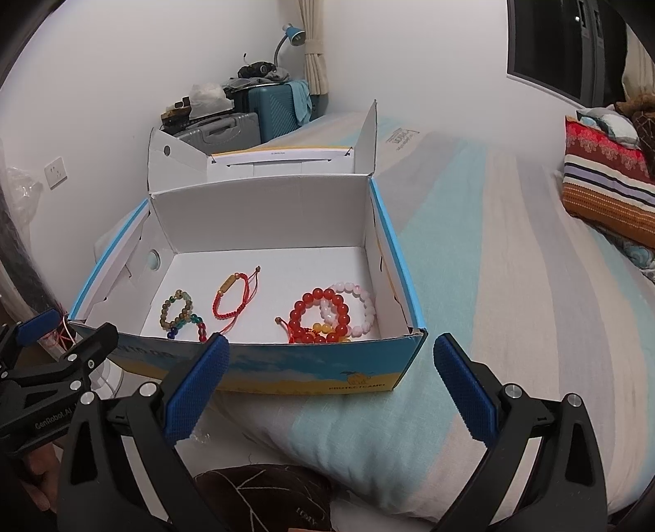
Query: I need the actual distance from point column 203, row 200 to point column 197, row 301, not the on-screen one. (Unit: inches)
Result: ~5.5 in
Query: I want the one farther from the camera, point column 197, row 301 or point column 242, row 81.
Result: point column 242, row 81
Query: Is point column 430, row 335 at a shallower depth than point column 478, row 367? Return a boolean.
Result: false
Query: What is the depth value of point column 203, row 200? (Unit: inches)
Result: ~12.7 in
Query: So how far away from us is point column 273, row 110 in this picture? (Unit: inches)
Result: ~39.1 in
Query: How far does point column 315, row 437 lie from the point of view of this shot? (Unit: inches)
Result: ~8.0 in
